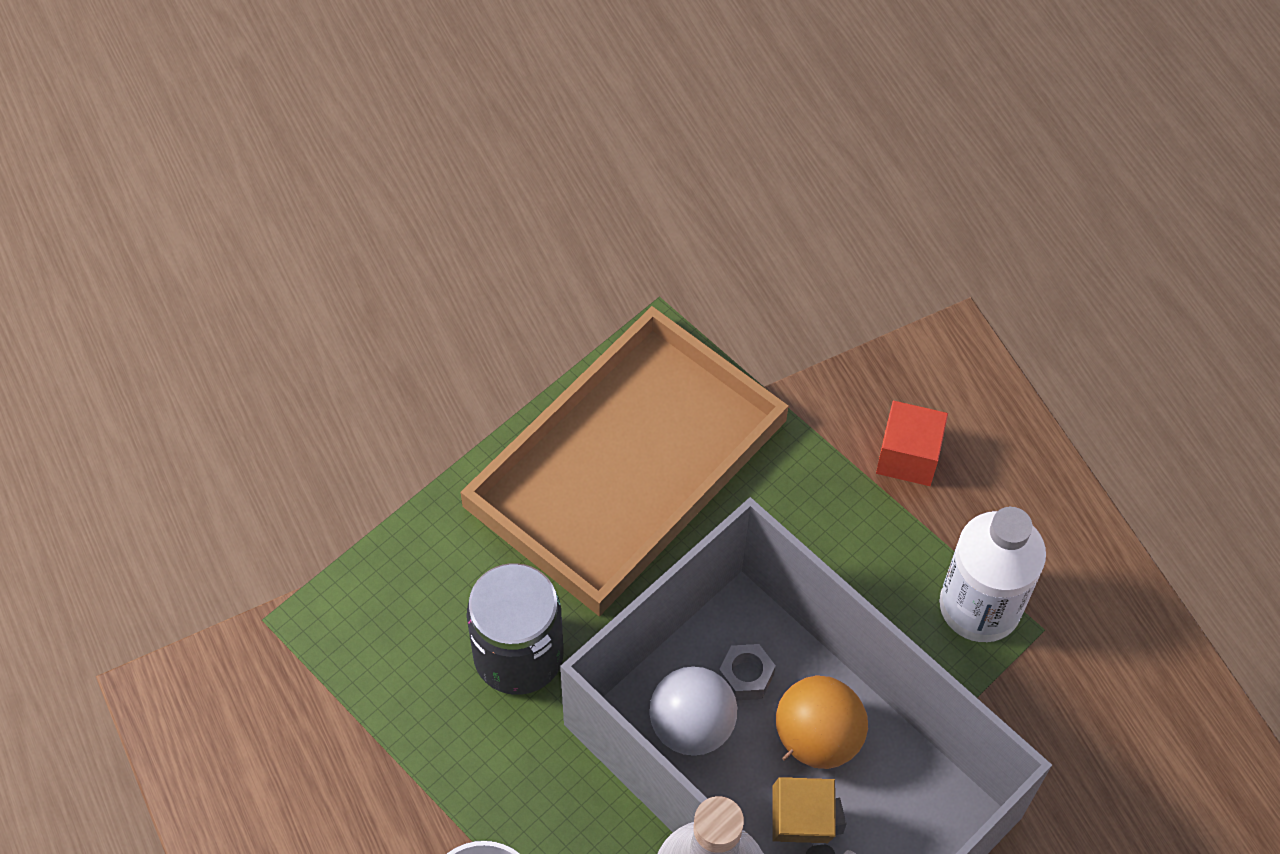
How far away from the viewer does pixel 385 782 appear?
4.972 feet

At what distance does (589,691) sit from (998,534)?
0.327 metres

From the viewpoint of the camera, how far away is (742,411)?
66.01 inches

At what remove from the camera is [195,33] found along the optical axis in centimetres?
307.1

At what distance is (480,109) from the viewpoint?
3004mm

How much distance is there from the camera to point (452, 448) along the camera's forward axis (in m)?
2.713

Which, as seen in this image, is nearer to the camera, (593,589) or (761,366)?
(593,589)

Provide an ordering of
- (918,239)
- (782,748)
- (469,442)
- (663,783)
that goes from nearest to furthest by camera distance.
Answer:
(663,783), (782,748), (469,442), (918,239)

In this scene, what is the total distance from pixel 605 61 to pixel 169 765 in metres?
1.772

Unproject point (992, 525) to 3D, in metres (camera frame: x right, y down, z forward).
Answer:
(0.264, 0.074, 1.468)

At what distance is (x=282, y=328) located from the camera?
280.6 centimetres

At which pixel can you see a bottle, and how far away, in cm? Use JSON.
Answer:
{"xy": [992, 575], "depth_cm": 148.7}

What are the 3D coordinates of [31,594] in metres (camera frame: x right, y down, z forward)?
(-0.806, 0.222, 2.597)

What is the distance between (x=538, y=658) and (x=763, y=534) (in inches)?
7.79

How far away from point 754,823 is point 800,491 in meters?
0.292

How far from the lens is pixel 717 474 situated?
1.620 meters

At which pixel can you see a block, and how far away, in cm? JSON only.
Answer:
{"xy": [803, 810], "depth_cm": 142.9}

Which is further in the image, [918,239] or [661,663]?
[918,239]

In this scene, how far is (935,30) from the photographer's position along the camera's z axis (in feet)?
10.144
